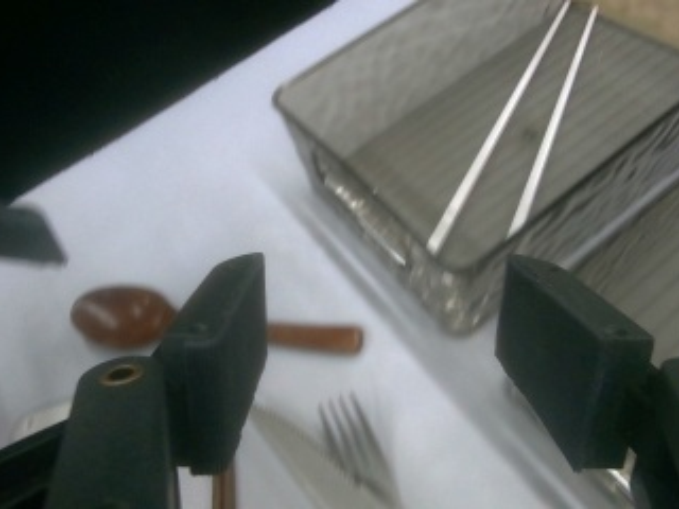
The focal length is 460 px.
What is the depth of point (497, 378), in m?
0.229
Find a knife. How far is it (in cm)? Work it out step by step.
Position in the image: (329, 488)
Opposite edges: (298, 482), (324, 452)
Apparent size = sqrt((324 - 298)^2 + (482 - 452)^2) = 40 px
True size ≈ 1.8 cm
Depth = focal length * true size / apparent size = 460 * 1.8 / 40 = 20.7 cm
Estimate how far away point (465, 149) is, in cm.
30.3
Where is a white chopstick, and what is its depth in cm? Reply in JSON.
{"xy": [455, 206], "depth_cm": 27.8}
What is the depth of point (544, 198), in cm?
27.2
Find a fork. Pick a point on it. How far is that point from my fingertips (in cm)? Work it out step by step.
Where the fingertips would meet: at (377, 281), depth ≈ 11.2 cm
Fork: at (353, 442), depth ≈ 22.8 cm
Ahead = object depth - fingertip depth = 22.8 - 11.2 = 11.6 cm
Right of the fingertips ≈ -0.3 cm
Down from the fingertips ≈ 8.7 cm
Total distance = sqrt(ahead^2 + right^2 + down^2) = sqrt(11.6^2 + (-0.3)^2 + 8.7^2) = 14.5 cm
